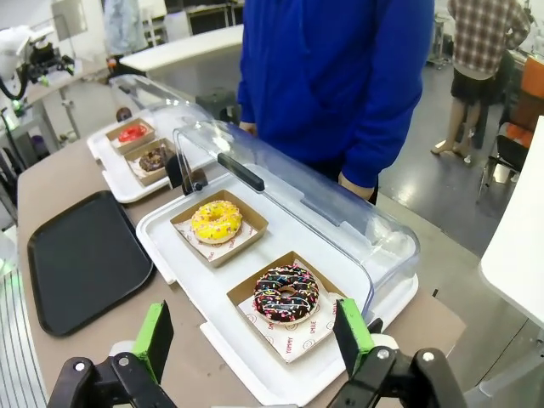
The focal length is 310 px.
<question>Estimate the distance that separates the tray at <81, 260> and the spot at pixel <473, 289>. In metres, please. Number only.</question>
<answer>1.67</answer>
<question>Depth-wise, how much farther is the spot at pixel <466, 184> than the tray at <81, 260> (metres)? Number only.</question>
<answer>1.35</answer>
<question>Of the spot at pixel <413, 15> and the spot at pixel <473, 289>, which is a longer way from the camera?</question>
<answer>spot at pixel <473, 289></answer>
